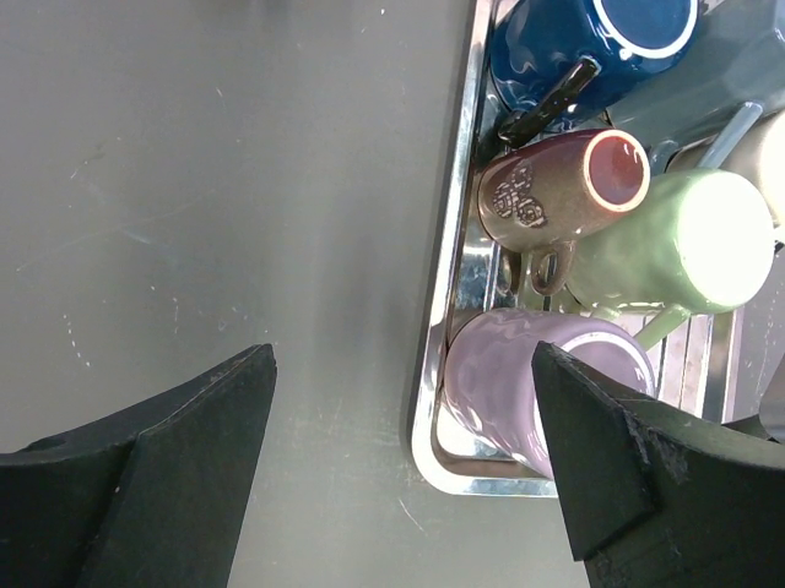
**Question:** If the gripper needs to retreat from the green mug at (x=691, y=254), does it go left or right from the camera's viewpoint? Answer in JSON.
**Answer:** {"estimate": "left"}

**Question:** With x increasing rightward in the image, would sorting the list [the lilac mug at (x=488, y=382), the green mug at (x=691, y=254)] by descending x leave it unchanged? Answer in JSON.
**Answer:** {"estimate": "no"}

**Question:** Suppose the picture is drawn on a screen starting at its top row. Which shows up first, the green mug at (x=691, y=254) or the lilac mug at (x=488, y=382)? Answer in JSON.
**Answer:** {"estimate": "the green mug"}

